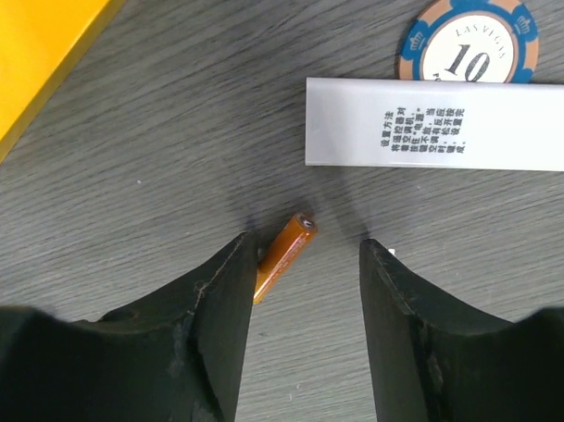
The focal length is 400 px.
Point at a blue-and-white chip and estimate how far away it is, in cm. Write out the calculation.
Pixel: (472, 42)
Edge pixels: (408, 34), (537, 34)
Apparent size = 537 - 408 = 129 px
Actual size: about 3.7 cm
Depth = focal length * actual size / apparent size = 400 * 3.7 / 129 = 11.5 cm
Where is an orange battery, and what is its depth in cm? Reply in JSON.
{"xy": [300, 229], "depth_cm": 13.9}
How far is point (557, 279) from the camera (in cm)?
16.2
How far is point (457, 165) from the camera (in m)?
0.133
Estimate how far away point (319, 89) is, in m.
0.119
